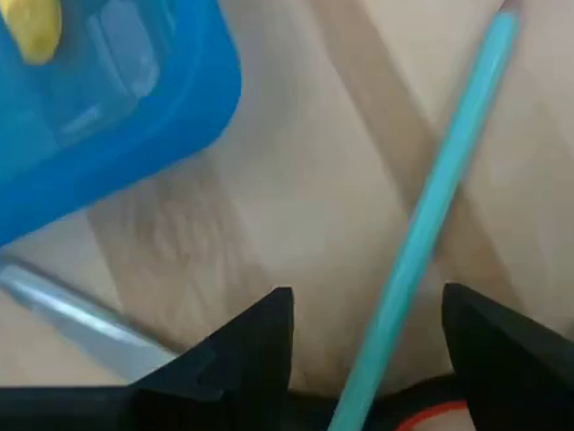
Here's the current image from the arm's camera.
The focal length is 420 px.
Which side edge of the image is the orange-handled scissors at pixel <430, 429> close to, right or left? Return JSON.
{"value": "right"}
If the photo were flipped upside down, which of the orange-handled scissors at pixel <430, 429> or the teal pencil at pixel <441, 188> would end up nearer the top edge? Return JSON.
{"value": "the orange-handled scissors"}
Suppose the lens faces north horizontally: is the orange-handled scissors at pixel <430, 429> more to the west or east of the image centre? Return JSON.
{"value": "east"}
